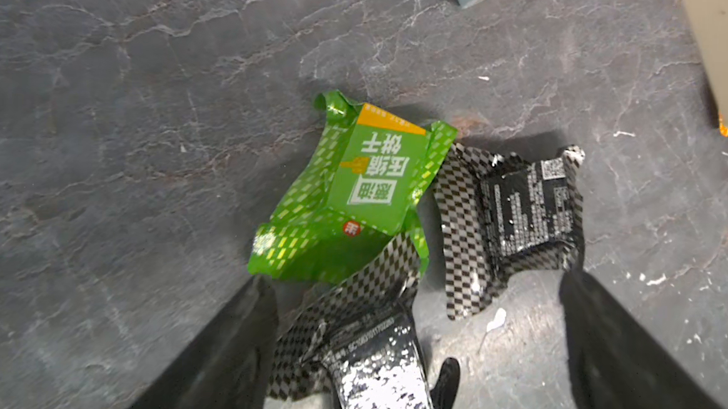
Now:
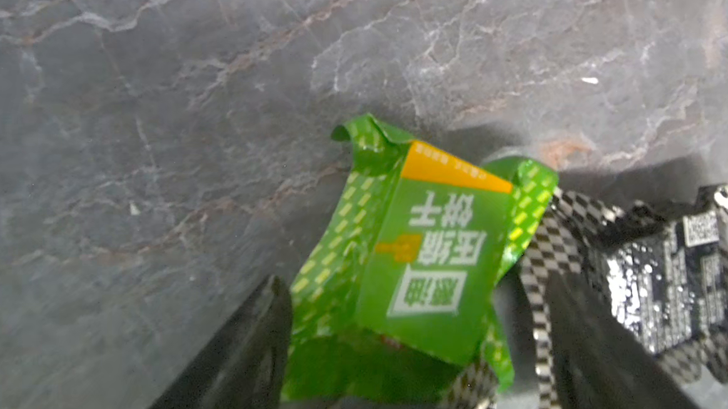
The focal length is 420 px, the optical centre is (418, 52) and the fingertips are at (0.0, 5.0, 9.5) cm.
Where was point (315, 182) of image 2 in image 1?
[300, 136]
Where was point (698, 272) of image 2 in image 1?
[552, 197]
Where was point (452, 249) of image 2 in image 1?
[388, 167]
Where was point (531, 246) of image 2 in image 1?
[440, 175]
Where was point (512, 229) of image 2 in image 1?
[426, 160]
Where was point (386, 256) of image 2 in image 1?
[347, 169]
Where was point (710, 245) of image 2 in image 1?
[559, 180]
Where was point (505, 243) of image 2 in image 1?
[421, 166]
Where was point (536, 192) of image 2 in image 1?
[442, 139]
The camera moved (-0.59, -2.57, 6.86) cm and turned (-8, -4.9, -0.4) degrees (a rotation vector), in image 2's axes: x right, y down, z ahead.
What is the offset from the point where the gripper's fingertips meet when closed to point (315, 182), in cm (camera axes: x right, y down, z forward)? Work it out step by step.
Same point in image 1: (300, 136)
Lens distortion: small
Without the rotation = (300, 136) rotated by (8, 4.9, 0.4) degrees = (339, 75)
Parallax in y = 75 − 182 = -107 px
Pixels from centre = 75 − 52 = 23 px
Depth = (focal length × move down − pixels from centre × move ahead) / parallax = (420 × (-2.57) − 23 × 6.86) / (-107) = (-1079.4 − 157.78) / (-107) = -1237.18 / (-107) = 11.6 cm
Right of the camera ≈ -2.8 cm
Down from the camera ≈ 3.4 cm
From the fingertips = (right, down, depth) − fingertips = (-2.8, 3.4, 11.6) − (0.0, 5.0, 9.5) = (-2.8, -1.6, 2.1) cm
Between the fingers? no
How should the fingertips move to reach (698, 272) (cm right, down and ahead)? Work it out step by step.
Same point in image 1: (552, 197)
Lens distortion: small
Without the rotation = (552, 197) rotated by (8, 4.9, 0.4) degrees = (586, 138)
Parallax in y = 138 − 272 = -134 px
Pixels from centre = 138 − 52 = 86 px
Depth = (focal length × move down − pixels from centre × move ahead) / parallax = (420 × (-2.57) − 86 × 6.86) / (-134) = (-1079.4 − 589.96) / (-134) = -1669.36 / (-134) = 12.5 cm
Right of the camera ≈ 8.4 cm
Down from the camera ≈ 6.1 cm
From the fingertips = (right, down, depth) − fingertips = (8.4, 6.1, 12.5) − (0.0, 5.0, 9.5) = (8.4, 1.1, 3.0) cm
Between the fingers? no
